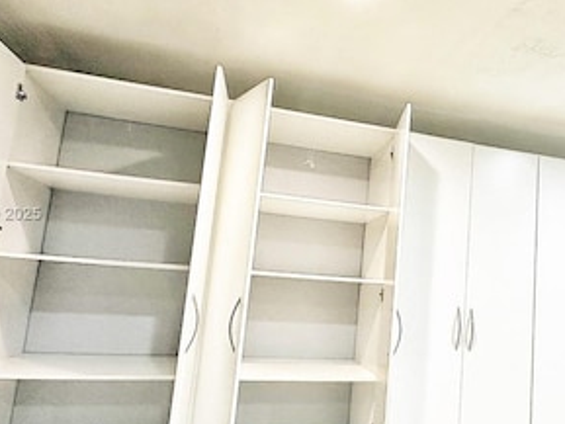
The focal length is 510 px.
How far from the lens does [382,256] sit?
2.41m

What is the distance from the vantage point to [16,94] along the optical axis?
2.30 meters

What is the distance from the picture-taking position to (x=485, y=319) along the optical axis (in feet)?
7.81

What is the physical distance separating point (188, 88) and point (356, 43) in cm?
104

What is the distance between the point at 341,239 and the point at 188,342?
1035 mm

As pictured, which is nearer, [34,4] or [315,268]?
[34,4]

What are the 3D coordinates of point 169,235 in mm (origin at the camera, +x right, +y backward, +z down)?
(-517, -2792, 119)

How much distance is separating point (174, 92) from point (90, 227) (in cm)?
85

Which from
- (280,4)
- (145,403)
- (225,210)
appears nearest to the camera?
(280,4)

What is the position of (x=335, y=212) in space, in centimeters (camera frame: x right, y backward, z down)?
(28, -254, 0)

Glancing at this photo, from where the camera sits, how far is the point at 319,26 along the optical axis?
1.97m

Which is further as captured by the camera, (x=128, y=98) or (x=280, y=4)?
(x=128, y=98)

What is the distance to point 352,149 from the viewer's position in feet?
8.98

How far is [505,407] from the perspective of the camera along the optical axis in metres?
2.34

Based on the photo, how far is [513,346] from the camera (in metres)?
2.37

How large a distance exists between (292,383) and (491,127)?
1.78m

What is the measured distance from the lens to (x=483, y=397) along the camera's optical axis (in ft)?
7.67

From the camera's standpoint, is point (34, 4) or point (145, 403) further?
point (145, 403)

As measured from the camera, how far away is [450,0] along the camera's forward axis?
1636 millimetres

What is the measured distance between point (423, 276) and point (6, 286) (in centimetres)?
176

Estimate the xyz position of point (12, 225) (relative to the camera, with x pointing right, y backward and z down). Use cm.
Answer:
(-103, -242, 6)

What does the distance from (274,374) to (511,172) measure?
1520mm

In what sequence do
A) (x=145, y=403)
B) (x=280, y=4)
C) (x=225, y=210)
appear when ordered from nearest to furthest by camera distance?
(x=280, y=4) < (x=225, y=210) < (x=145, y=403)
